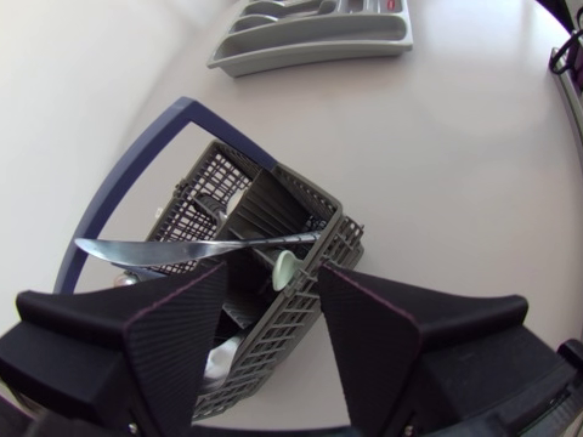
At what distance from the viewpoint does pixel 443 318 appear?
0.151ft

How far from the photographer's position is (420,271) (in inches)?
9.66

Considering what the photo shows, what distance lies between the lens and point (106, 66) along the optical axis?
49.8 centimetres

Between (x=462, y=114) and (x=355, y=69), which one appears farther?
(x=355, y=69)

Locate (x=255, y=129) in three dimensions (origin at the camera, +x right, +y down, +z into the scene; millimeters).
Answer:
(-53, -135, 398)

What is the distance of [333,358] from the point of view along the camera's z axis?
24.9cm

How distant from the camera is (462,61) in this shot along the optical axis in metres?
0.29

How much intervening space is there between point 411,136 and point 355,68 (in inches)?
5.92

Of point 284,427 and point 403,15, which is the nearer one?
point 284,427

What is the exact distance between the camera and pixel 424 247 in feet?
0.82

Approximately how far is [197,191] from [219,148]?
0.05m

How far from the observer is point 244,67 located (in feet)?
1.42

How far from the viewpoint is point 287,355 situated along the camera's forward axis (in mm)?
262

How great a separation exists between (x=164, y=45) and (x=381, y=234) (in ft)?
2.61

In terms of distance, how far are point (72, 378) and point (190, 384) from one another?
51mm

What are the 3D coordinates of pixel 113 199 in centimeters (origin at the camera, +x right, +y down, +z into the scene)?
(-9.2, -0.8, 12.2)

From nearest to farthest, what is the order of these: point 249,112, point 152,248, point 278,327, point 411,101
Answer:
point 152,248
point 278,327
point 411,101
point 249,112

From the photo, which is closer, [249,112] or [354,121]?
[354,121]

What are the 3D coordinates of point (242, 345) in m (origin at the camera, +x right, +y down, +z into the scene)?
(-0.031, 0.084, 0.166)

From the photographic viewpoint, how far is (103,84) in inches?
19.99

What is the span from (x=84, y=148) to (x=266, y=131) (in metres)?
0.47

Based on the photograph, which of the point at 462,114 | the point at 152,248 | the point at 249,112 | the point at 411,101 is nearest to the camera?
the point at 152,248

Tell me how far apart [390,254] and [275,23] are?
0.42 metres
